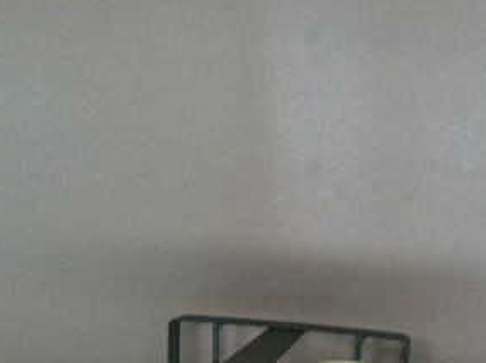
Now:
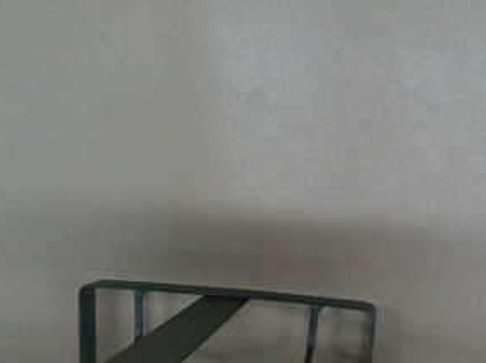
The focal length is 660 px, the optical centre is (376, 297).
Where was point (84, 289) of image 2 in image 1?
[172, 322]
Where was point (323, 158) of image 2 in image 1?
[367, 215]
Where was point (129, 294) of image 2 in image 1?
[208, 327]
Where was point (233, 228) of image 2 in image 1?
[293, 272]
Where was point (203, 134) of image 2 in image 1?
[269, 197]
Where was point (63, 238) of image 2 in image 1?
[155, 281]
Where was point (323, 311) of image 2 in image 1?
[366, 341]
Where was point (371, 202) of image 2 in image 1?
[406, 251]
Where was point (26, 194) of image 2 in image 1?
[127, 245]
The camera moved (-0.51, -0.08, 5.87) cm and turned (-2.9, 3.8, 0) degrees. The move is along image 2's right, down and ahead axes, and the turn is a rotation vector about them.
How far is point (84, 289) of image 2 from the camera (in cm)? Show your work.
Match in image 1: (172, 322)
Lens distortion: small
With the camera's turn undone = (172, 322) rotated by (2.9, -3.8, 0) degrees = (123, 289)
Parallax in x = 123 - 84 = 39 px
Pixels from centre = 123 - 376 = -253 px
Depth = (focal length × move right - pixels from centre × move ahead) / parallax = (660 × (-0.51) - (-253) × 5.87) / 39 = (-336.6 - (-1485.11)) / 39 = 1148.51 / 39 = 29.4 cm
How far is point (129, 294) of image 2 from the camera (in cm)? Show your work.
Match in image 1: (208, 327)
Lens distortion: small
With the camera's turn undone = (208, 327) rotated by (2.9, -3.8, 0) degrees = (161, 294)
Parallax in x = 161 - 129 = 32 px
Pixels from centre = 161 - 376 = -215 px
Depth = (focal length × move right - pixels from centre × move ahead) / parallax = (660 × (-0.51) - (-215) × 5.87) / 32 = (-336.6 - (-1262.05)) / 32 = 925.45 / 32 = 28.9 cm
